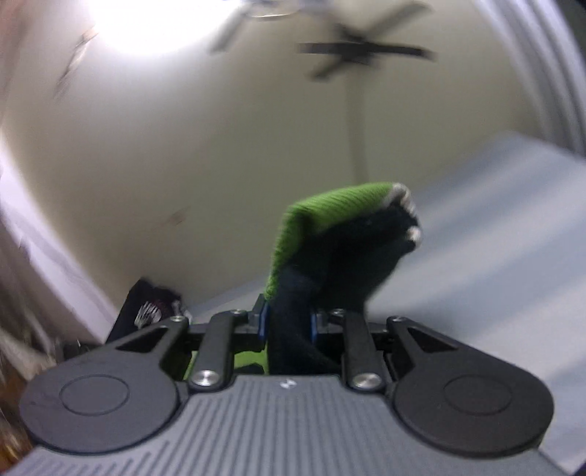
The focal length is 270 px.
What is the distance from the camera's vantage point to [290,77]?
0.397 metres

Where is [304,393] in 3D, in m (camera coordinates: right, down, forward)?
(0.004, 0.034, 0.052)

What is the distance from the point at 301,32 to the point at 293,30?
0.014 meters

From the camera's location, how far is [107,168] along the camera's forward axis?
1.814 ft

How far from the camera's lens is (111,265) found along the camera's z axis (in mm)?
717

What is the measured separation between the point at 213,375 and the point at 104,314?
1.029 meters

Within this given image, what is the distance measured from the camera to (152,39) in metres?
0.399

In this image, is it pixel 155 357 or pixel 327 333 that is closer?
pixel 155 357

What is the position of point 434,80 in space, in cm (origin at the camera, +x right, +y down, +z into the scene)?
(24.6, -26.1, 33.8)

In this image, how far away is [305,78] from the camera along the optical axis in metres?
0.390

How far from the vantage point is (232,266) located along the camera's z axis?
632 mm

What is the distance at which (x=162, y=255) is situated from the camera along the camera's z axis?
660mm

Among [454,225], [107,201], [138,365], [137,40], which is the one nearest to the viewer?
[138,365]

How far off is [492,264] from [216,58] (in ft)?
1.715

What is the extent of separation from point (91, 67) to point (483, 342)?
0.841 meters

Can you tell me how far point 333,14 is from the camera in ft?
1.003

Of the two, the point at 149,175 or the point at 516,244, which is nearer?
the point at 516,244

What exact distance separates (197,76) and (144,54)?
15.8 cm

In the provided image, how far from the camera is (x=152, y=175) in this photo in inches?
21.68

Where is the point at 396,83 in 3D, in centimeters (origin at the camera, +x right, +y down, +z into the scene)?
(17.9, -25.1, 35.7)

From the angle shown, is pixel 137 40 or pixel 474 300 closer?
pixel 474 300

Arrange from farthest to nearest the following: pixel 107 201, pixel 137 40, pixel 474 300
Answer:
pixel 107 201 > pixel 137 40 > pixel 474 300

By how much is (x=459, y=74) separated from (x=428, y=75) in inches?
2.47
